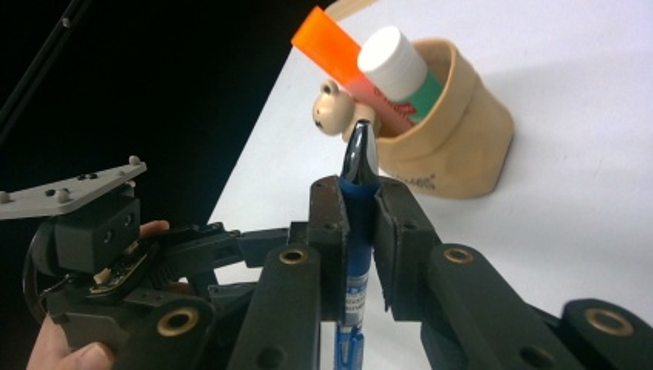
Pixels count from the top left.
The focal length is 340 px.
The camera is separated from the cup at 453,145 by 170mm.
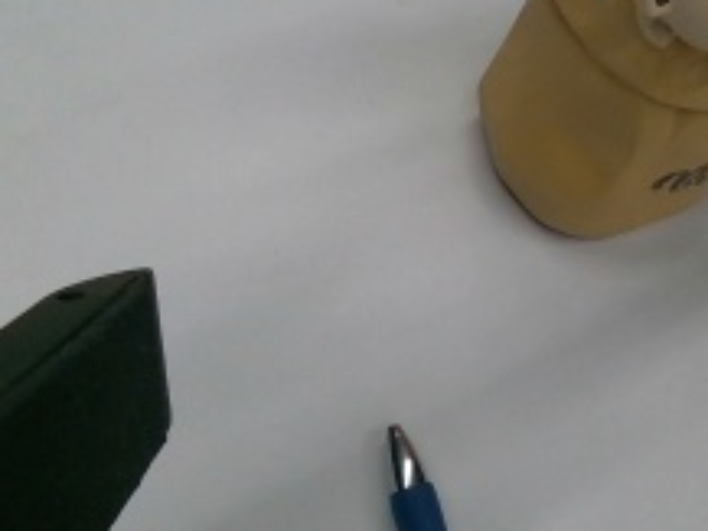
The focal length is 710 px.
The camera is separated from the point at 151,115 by 221mm.
